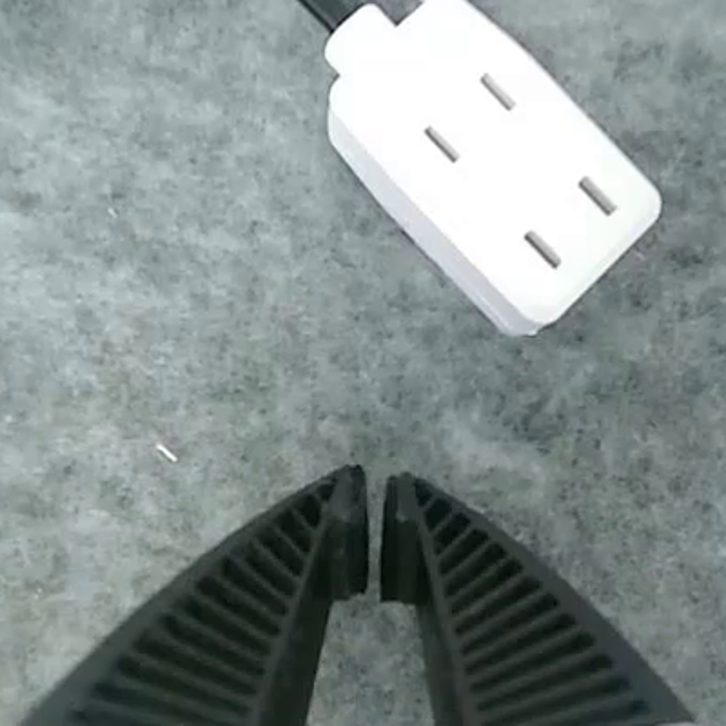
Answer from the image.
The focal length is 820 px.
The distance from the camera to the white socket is 126 millimeters.
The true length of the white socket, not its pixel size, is 58 millimeters.
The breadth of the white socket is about 34 millimeters.
